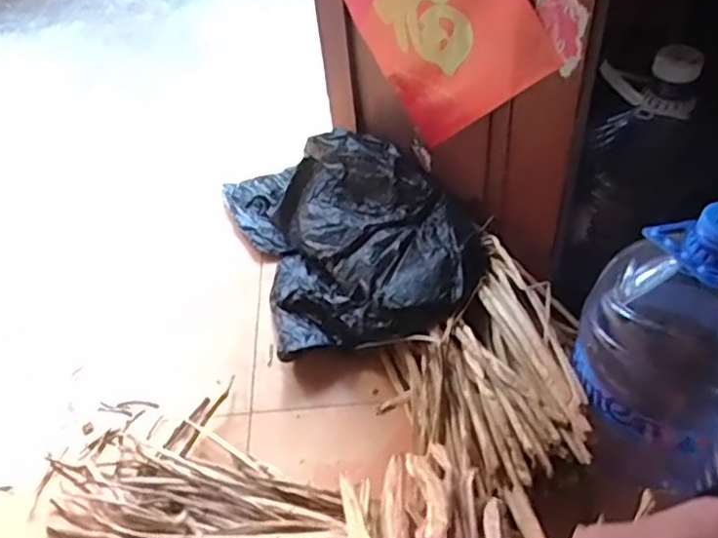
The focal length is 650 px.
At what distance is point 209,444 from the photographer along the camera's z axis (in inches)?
41.33

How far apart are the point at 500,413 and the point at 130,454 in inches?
22.23

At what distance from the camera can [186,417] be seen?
1.09 m

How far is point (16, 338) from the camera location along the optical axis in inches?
48.94

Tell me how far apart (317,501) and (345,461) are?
0.310ft

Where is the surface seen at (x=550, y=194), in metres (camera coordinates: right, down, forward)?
(0.283, -0.111, 0.958)

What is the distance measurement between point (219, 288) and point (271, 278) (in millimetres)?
104

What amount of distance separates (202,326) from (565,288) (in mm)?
656

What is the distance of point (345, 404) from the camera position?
3.582 feet

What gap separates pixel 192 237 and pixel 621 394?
36.06 inches

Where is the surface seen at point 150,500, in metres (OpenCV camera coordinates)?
(-0.298, 0.331, 0.944)

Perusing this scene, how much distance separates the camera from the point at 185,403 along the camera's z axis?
110.8 cm

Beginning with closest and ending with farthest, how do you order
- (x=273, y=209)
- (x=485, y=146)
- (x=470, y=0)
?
(x=470, y=0) → (x=485, y=146) → (x=273, y=209)

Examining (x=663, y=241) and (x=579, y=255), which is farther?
(x=579, y=255)

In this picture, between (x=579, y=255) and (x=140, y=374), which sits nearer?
(x=579, y=255)

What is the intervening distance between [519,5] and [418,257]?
1.374 feet

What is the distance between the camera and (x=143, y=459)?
998 mm

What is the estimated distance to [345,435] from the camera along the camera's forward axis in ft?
3.44

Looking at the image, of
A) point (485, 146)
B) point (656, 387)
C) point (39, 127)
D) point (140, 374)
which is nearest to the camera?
point (656, 387)

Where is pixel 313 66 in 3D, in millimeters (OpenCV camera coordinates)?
(-100, -449, 1422)

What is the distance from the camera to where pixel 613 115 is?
0.91 metres

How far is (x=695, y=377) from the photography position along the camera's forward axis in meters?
0.76

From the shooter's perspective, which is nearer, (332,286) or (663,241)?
(663,241)
